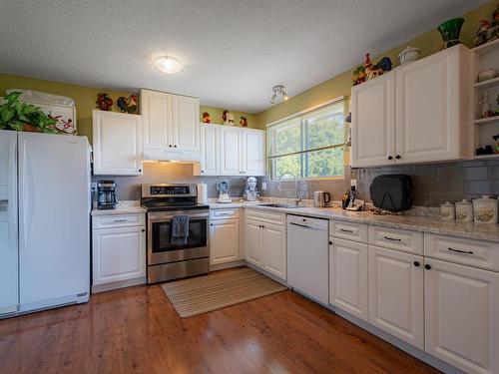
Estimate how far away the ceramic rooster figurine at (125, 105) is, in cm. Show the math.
Endpoints: (116, 104), (138, 104)
True size ≈ 30.0 cm
Size in pixels = 138 - 116 = 22 px
Focal length ≈ 260 px
Distance from the camera = focal length × true size / size in pixels = 260 × 30.0 / 22 = 354.5 cm
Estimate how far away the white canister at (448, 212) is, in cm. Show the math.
Endpoints: (447, 201), (447, 220)
True size ≈ 14.9 cm
Size in pixels = 220 - 201 = 19 px
Distance from the camera = focal length × true size / size in pixels = 260 × 14.9 / 19 = 203.9 cm
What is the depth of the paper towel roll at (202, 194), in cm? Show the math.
Endpoints: (202, 182), (202, 204)
True size ≈ 32.2 cm
Size in pixels = 204 - 182 = 22 px
Distance from the camera = focal length × true size / size in pixels = 260 × 32.2 / 22 = 380.5 cm
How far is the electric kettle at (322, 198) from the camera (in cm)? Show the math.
Endpoints: (313, 199), (330, 199)
True size ≈ 20.7 cm
Size in pixels = 330 - 313 = 17 px
Distance from the camera = focal length × true size / size in pixels = 260 × 20.7 / 17 = 316.6 cm
